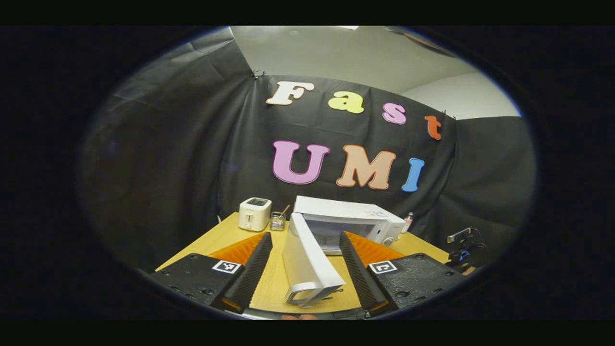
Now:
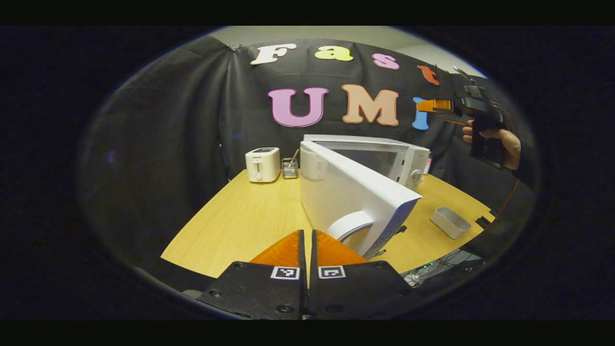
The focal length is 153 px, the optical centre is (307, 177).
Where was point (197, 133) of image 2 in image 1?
[199, 169]
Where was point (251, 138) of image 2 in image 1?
[248, 186]
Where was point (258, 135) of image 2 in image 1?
[255, 184]
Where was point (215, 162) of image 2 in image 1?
[210, 199]
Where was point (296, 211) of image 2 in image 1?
[278, 268]
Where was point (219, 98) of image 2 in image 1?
[226, 137]
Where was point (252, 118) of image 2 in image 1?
[253, 166]
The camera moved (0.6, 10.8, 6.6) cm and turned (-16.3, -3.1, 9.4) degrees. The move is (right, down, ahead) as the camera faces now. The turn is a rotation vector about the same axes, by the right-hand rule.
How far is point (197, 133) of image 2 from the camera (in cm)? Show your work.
Match in image 1: (199, 169)
Lens distortion: too large to triangulate
Depth by eye: about 60.6 cm
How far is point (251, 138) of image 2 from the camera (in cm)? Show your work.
Match in image 1: (248, 186)
Lens distortion: too large to triangulate
Depth by eye: about 81.2 cm
